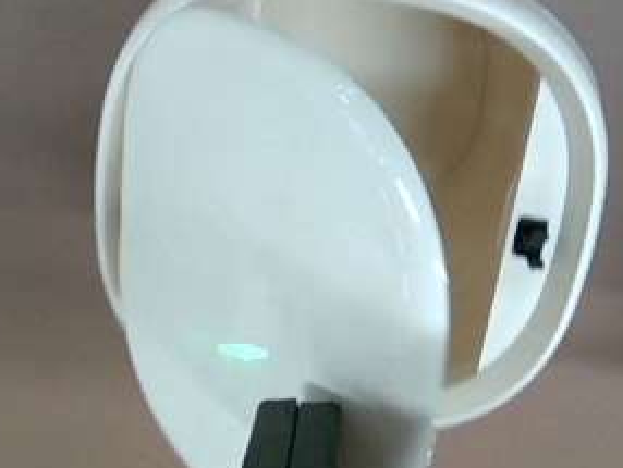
- The can at pixel (512, 159): less than 56cm from camera?
- Yep
- The swing lid at pixel (284, 242): less than 32cm from camera?
- Yep
- Point (127, 456): less than 27cm from camera?
- Nope
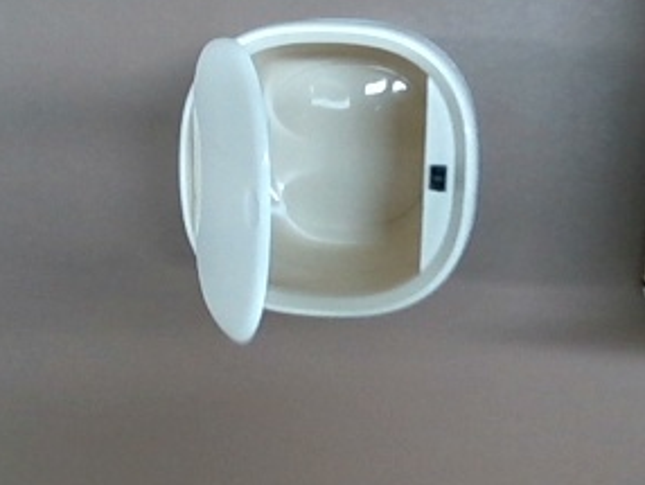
- Point (528, 161): less than 20cm from camera?
- Nope
- Point (34, 113): less than 30cm from camera?
- Nope
- The trash can at pixel (332, 186): less than 67cm from camera?
- Yep
